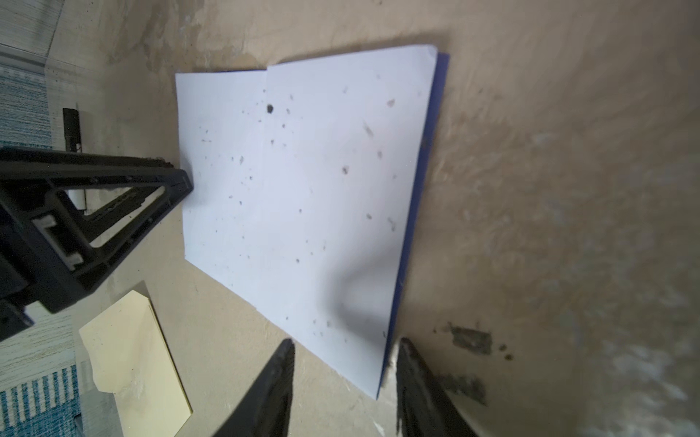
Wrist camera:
Query: How far is the surface at (607,123) from where the picture was taken?
Result: 6.5 cm
Query: Would you say the surface at (614,21) or the surface at (395,304) is farther from the camera?
Result: The surface at (395,304)
Query: From this vantage point, how far off is the surface at (275,215)?
Result: 13.2 cm
Query: which one is more distant the surface at (454,21) or the surface at (354,40)
Result: The surface at (354,40)
Query: Can you tell how far the surface at (436,358) is from the camera?
Result: 9.3 cm
Query: Taking depth into account, what's the distance between the surface at (354,40) and the surface at (275,215)?
Result: 8.5 cm
